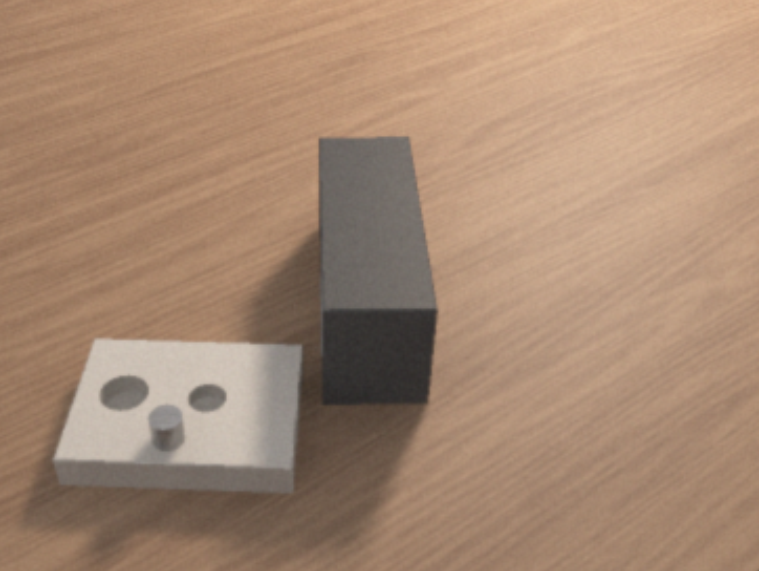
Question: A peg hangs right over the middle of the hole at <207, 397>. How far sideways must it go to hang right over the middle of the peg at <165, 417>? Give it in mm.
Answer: 23

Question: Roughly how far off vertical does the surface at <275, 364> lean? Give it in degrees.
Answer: 90

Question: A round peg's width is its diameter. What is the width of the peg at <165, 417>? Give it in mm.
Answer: 12

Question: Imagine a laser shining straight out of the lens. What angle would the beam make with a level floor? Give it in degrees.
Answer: 39

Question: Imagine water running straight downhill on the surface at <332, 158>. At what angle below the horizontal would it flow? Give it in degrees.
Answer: 1

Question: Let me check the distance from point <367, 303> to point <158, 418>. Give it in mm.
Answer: 83

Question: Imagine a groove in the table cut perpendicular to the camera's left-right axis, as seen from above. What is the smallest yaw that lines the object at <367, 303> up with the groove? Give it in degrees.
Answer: 5

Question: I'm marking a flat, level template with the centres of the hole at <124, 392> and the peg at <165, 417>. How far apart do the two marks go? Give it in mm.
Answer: 29

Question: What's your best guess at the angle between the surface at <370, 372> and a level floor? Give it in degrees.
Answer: 90

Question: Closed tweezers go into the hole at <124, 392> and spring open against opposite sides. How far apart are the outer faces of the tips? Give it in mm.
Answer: 18

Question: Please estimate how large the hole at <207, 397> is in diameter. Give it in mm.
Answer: 14

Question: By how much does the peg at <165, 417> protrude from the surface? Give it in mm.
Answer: 11

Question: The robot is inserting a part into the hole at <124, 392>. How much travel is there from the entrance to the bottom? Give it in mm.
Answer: 9

